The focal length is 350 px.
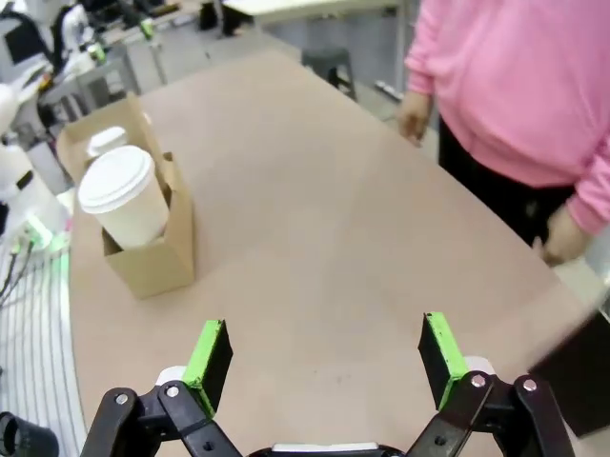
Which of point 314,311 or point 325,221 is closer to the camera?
point 314,311

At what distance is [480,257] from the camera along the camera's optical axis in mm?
402

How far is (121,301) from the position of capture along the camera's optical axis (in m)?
0.42

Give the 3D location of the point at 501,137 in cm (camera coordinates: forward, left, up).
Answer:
(43.3, -28.5, 14.4)

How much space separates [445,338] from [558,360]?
24.5 centimetres

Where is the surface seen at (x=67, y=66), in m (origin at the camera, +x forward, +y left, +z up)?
(1.583, 1.465, 1.049)

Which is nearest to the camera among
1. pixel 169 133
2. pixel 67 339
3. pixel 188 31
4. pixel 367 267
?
pixel 367 267

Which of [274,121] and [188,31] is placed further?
[188,31]

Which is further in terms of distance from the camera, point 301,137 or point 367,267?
point 301,137

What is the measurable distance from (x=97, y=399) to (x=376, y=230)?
0.42 metres

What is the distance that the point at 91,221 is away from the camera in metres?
0.54

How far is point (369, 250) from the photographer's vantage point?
1.415ft

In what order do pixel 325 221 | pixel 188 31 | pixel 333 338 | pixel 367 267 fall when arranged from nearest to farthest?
pixel 333 338 < pixel 367 267 < pixel 325 221 < pixel 188 31

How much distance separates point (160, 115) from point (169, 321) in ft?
1.84

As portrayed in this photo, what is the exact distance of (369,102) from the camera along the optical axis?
2.38 meters

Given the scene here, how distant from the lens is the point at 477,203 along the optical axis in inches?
18.06

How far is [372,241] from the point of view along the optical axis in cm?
43.9

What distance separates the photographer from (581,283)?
3.942ft

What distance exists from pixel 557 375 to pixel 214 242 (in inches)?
17.61

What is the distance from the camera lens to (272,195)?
51.6 centimetres

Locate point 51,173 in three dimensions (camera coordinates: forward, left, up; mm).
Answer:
(1968, 1800, 446)

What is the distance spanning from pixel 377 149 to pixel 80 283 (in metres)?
0.53

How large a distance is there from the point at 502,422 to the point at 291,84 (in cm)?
79.8
